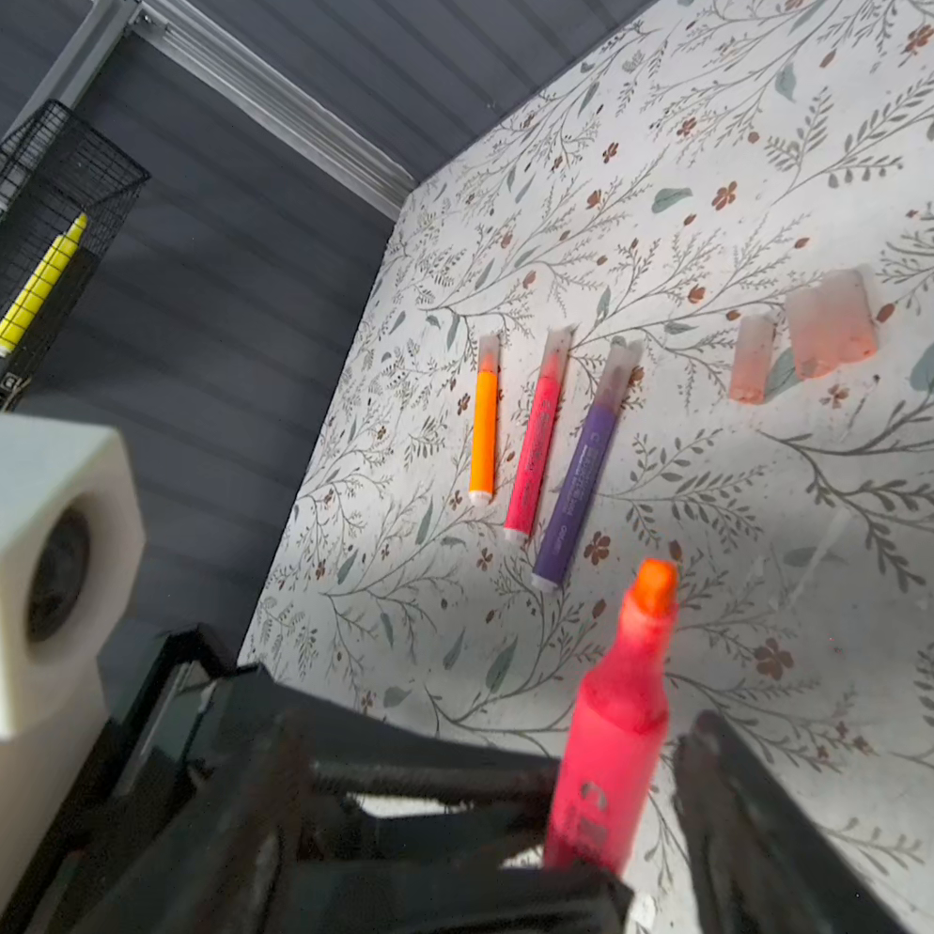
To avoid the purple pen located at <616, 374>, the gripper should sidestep left.
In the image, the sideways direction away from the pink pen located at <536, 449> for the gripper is left.
